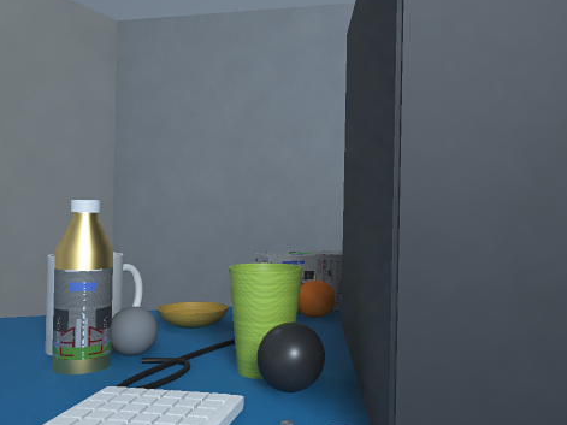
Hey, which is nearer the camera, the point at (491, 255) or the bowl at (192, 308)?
I'd say the point at (491, 255).

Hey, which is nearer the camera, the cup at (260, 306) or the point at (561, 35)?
I'd say the point at (561, 35).

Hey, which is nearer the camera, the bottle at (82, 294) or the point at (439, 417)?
I'd say the point at (439, 417).

